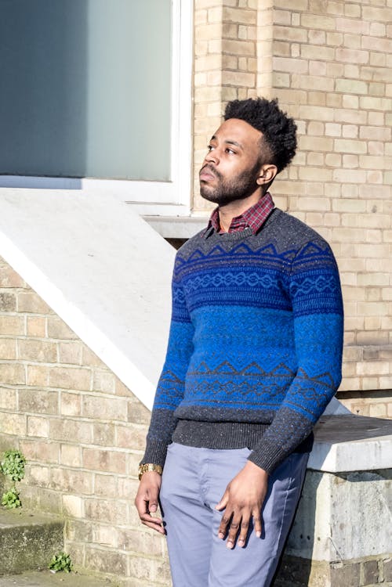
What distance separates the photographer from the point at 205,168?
17.3 feet

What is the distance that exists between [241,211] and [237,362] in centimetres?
49

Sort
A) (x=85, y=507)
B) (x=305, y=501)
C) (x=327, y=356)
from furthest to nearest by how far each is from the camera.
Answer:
(x=85, y=507) → (x=305, y=501) → (x=327, y=356)

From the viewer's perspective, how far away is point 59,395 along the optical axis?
7974 mm

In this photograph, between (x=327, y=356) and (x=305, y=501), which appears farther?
(x=305, y=501)

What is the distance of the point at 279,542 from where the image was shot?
5078mm

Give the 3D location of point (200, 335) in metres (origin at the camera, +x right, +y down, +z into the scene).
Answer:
(0.01, 0.13, 5.24)

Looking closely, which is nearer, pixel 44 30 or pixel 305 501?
pixel 305 501

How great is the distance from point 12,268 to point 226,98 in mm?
3711

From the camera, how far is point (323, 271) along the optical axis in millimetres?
5001

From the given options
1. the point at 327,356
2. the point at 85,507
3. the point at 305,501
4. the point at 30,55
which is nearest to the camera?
the point at 327,356

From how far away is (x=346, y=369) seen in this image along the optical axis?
12197 millimetres

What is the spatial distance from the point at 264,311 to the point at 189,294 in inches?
13.8

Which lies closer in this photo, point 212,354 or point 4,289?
point 212,354

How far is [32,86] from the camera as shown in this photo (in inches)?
444

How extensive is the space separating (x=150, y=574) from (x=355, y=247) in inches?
218

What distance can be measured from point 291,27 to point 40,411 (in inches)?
185

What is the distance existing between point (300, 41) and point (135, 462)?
5.32m

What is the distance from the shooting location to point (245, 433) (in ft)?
16.5

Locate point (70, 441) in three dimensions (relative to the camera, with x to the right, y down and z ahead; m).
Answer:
(-0.57, 0.67, 7.87)

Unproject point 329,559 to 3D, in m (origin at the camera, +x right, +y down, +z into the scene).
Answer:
(0.47, 0.94, 6.14)

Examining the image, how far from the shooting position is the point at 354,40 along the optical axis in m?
12.4

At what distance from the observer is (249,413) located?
16.5 ft
